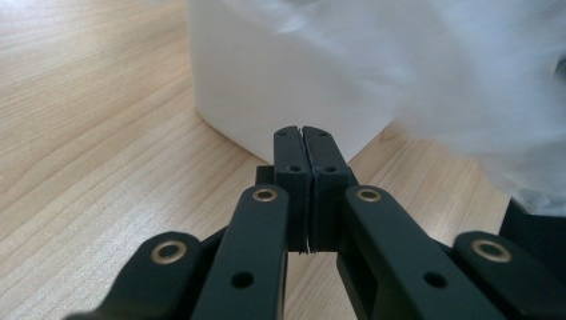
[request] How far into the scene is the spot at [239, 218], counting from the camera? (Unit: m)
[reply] 0.069 m
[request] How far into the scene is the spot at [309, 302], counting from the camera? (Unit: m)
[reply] 0.148 m
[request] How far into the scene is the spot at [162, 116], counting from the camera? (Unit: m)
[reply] 0.178 m
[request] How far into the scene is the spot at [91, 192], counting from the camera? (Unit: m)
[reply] 0.147 m
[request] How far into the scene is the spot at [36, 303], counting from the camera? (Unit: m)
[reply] 0.122 m
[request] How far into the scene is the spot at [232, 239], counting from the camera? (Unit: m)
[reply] 0.062 m
